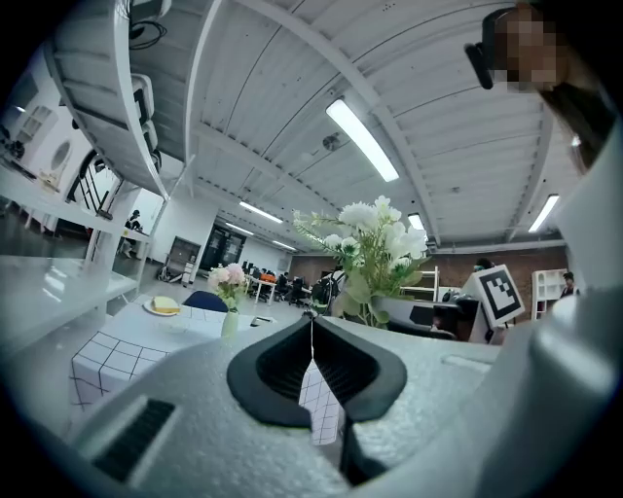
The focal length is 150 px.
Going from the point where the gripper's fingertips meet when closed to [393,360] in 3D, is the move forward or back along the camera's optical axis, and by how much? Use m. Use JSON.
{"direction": "back", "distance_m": 0.060}

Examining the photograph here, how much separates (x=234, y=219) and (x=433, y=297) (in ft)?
20.790

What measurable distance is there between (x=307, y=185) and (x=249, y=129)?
1470 millimetres

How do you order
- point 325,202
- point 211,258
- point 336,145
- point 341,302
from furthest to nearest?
point 211,258 → point 325,202 → point 336,145 → point 341,302

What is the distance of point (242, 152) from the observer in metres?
2.112

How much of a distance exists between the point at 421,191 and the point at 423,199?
251 mm

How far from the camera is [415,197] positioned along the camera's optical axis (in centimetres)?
231.2

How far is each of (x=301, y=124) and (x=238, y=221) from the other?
4.053m

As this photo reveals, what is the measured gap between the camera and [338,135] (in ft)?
4.655

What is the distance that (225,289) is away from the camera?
469 mm

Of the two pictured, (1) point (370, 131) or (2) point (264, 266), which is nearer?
(1) point (370, 131)

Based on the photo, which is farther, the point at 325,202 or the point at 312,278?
the point at 312,278

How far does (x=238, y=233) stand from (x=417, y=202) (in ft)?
17.671

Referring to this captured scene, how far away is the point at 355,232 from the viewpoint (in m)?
0.244

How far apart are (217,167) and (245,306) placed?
3.550 metres

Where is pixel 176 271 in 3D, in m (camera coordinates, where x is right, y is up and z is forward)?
(-4.040, -0.804, 3.476)

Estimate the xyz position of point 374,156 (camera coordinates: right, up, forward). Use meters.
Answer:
(0.726, 1.026, 1.458)

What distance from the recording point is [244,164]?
2.563 m

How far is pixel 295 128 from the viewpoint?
167.4 cm

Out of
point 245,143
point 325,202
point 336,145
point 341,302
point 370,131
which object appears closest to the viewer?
point 341,302

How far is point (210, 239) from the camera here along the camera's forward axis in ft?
14.921

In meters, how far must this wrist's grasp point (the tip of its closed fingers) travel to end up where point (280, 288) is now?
5.476

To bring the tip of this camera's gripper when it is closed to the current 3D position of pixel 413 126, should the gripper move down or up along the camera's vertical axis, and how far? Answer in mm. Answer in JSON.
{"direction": "up", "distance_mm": 1412}

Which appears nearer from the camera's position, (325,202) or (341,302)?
(341,302)

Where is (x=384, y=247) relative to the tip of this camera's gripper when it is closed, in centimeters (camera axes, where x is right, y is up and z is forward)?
(10.8, 5.0, 10.5)

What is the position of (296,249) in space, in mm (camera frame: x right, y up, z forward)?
(-502, -145, 5017)

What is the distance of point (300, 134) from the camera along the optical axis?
1.752 meters
